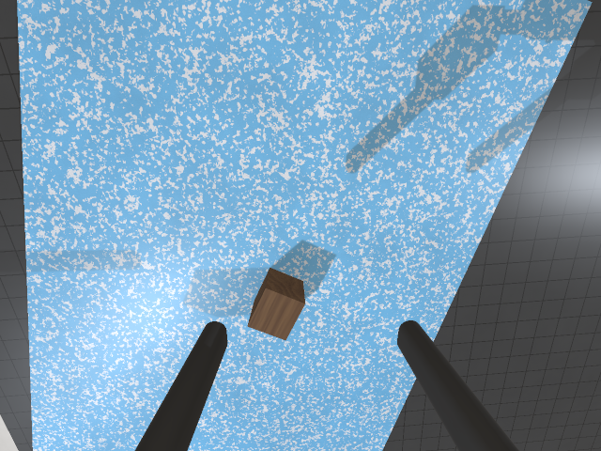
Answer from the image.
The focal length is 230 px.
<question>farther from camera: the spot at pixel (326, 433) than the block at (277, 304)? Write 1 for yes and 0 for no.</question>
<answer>1</answer>
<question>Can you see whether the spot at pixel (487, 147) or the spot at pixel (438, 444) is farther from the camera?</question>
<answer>the spot at pixel (438, 444)</answer>
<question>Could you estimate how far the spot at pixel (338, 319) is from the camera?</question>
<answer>approximately 254mm</answer>
